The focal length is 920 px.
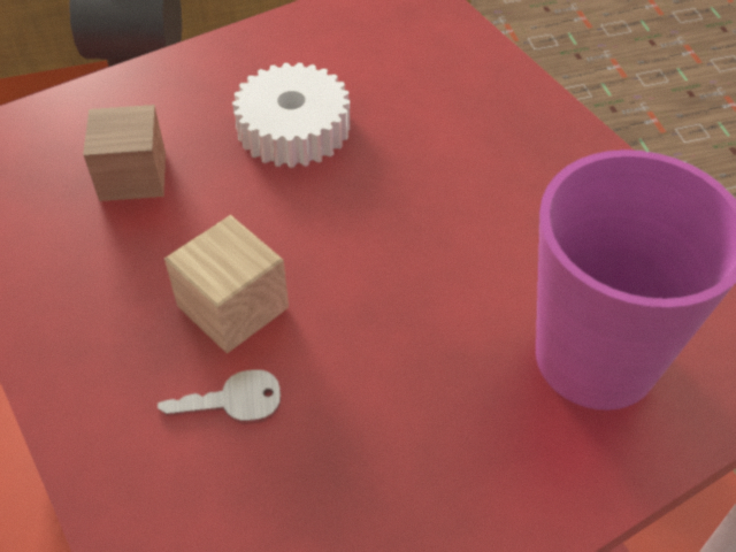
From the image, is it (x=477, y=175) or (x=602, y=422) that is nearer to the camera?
(x=602, y=422)

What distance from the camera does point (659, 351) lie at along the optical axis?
0.294 meters

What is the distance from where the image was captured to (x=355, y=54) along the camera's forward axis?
45.9 cm

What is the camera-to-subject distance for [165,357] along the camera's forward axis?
34.7 centimetres

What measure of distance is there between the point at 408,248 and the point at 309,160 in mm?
67

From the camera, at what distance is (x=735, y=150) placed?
2.065m

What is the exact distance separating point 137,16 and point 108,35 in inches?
1.15

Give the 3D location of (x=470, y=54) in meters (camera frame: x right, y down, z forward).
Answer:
(0.052, -0.111, 0.459)

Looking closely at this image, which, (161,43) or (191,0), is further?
(191,0)

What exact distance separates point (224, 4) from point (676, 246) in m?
0.683

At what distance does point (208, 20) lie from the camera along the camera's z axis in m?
0.911

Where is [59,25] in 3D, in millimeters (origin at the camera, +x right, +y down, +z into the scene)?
(-293, -238, 870)

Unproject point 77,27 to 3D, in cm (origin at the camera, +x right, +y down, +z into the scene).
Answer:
(-23.5, -20.1, 74.0)

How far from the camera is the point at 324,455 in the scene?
32.2 centimetres

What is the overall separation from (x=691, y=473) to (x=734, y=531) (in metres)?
0.166

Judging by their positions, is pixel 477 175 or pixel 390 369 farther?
pixel 477 175

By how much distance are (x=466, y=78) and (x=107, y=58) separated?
42.9cm

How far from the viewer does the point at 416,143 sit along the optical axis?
0.420m

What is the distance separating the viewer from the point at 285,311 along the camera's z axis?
36.1 cm

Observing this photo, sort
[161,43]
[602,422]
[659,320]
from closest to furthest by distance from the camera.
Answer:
[659,320] < [602,422] < [161,43]

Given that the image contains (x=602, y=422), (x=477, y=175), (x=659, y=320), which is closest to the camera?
(x=659, y=320)

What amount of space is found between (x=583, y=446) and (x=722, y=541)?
19.5 cm

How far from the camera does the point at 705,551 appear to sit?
0.492 meters
